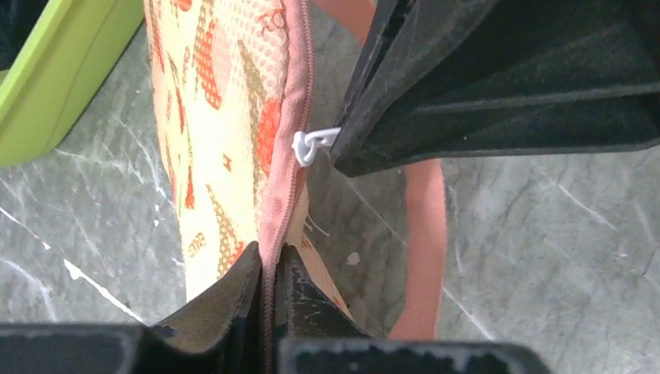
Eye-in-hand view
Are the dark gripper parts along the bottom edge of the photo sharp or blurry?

Blurry

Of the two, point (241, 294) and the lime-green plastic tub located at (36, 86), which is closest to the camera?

Point (241, 294).

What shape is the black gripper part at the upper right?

It is a ridged wedge that narrows toward its tip.

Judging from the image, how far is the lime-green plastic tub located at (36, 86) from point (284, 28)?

0.223 m.

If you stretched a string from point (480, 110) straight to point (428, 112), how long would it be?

0.015 m.

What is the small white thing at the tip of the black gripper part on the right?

A zipper pull

